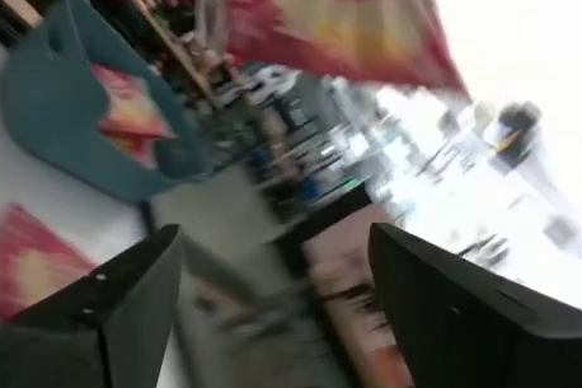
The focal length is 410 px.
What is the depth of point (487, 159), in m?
3.66
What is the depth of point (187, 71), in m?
3.40
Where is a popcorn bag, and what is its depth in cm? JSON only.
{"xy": [315, 18], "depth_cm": 22.6}
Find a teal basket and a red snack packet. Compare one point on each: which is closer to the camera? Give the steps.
Teal basket: pixel (56, 98), depth: about 40.5 cm
Red snack packet: pixel (36, 263), depth: about 33.5 cm
Depths: 33.5 < 40.5
Closer to the camera: red snack packet
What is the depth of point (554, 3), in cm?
252.2
